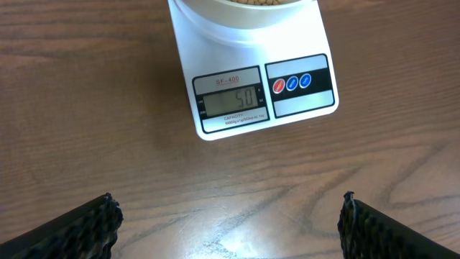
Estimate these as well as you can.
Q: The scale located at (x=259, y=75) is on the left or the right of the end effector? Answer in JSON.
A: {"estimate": "right"}
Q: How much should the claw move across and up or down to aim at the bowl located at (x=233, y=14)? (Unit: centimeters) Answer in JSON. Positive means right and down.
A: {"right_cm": 0.2, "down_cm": -7.3}
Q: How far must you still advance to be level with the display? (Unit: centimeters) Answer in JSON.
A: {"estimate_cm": 14.5}
